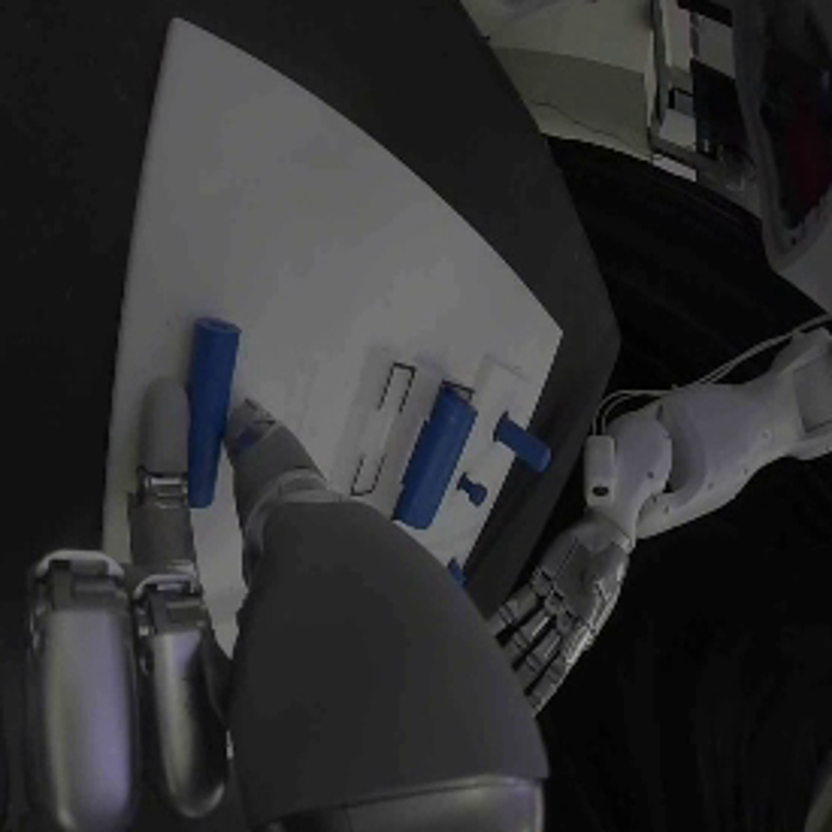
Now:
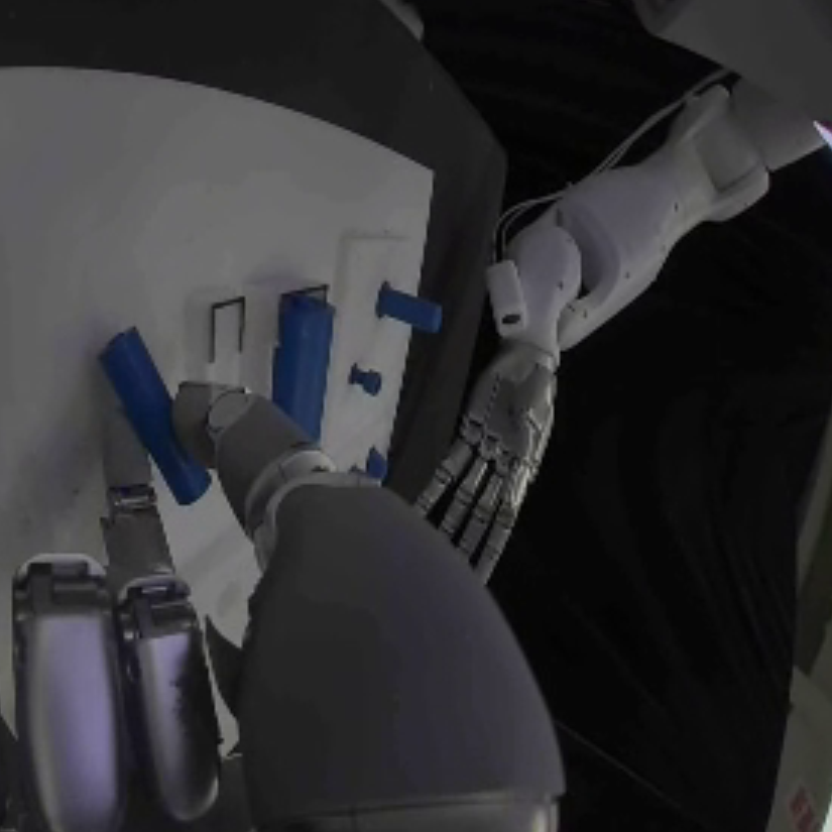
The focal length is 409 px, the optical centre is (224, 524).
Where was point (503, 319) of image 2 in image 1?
[593, 488]
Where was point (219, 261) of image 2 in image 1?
[400, 330]
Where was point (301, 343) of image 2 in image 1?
[447, 426]
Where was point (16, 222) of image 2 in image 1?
[283, 214]
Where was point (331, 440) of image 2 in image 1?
[433, 529]
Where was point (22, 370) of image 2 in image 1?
[248, 333]
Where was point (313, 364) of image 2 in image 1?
[450, 451]
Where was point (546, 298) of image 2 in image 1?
[634, 482]
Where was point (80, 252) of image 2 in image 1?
[316, 266]
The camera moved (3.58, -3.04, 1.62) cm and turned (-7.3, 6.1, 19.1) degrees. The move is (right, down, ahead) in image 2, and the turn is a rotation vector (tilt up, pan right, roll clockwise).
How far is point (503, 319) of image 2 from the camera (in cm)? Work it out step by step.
Match in image 1: (593, 488)
Lens distortion: too large to triangulate
Depth ≈ 34.9 cm
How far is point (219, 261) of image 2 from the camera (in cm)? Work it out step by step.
Match in image 1: (400, 330)
Lens distortion: too large to triangulate
Depth ≈ 15.6 cm
